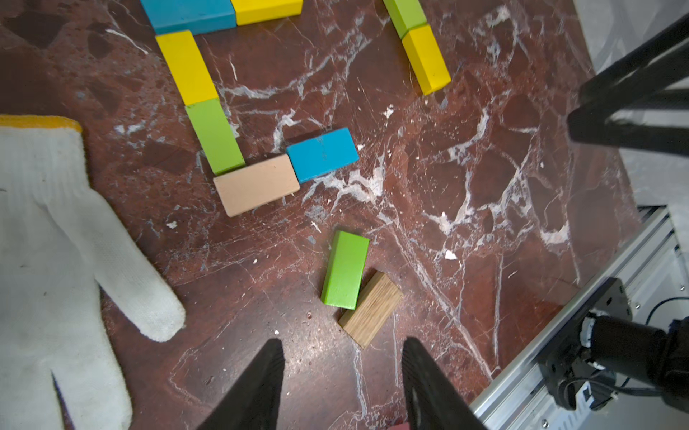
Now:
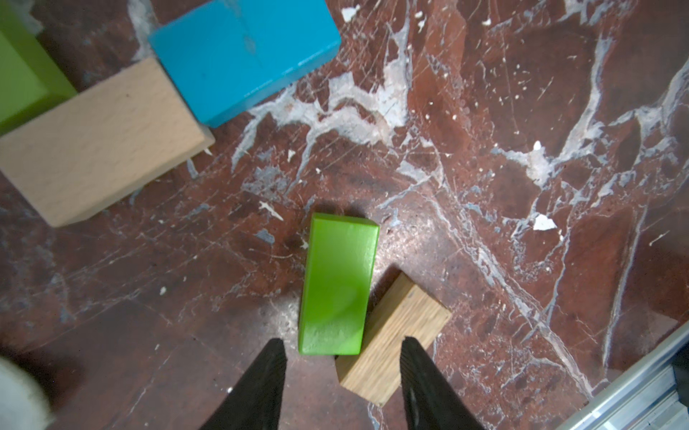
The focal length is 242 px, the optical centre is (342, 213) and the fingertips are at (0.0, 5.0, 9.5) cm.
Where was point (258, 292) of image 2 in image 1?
[302, 270]
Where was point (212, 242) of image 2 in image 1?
[285, 238]
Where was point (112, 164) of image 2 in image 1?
[261, 192]
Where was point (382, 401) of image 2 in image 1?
[365, 344]
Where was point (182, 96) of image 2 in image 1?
[294, 170]
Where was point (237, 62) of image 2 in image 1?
[318, 160]
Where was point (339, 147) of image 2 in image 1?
[351, 201]
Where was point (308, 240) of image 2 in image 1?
[332, 245]
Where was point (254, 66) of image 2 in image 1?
[325, 162]
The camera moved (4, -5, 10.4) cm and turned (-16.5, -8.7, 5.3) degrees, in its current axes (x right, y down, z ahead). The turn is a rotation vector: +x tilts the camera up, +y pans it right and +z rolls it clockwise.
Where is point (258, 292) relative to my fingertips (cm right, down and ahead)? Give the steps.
Same point in image 1: (302, 270)
Lens distortion: small
Without the rotation = (302, 270) rotated by (16.5, 8.7, -5.3) degrees = (342, 201)
Disparity in y = 201 - 292 = -91 px
Pixels from centre = 201 - 213 = -12 px
Depth = (focal length · move down - pixels from centre · move ahead) / disparity = (242 · (-5) - (-12) · 10.4) / (-91) = (-1210 - (-124.8)) / (-91) = -1085.2 / (-91) = 11.9 cm
Right of the camera ≈ -4.2 cm
Down from the camera ≈ 3.7 cm
Offset = (right, down, depth) - fingertips = (-4.2, 3.7, 11.9) - (0.0, 5.0, 9.5) = (-4.2, -1.3, 2.4) cm
Between the fingers? no
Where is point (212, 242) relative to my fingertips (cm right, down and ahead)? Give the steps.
Same point in image 1: (285, 238)
Lens distortion: small
Without the rotation = (285, 238) rotated by (16.5, 8.7, -5.3) degrees = (322, 171)
Disparity in x = 322 - 212 = 110 px
Pixels from centre = 322 - 342 = -20 px
Depth = (focal length · move right - pixels from centre · move ahead) / disparity = (242 · 4 - (-20) · 10.4) / 110 = (968 - (-208)) / 110 = 1176 / 110 = 10.7 cm
Right of the camera = (x - centre x) · depth / focal length = (212 - 342) · 10.7 / 242 = -5.7 cm
Down from the camera = (y - centre y) · depth / focal length = (242 - 213) · 10.7 / 242 = 1.3 cm
Offset = (right, down, depth) - fingertips = (-5.7, 1.3, 10.7) - (0.0, 5.0, 9.5) = (-5.7, -3.7, 1.2) cm
Between the fingers? no
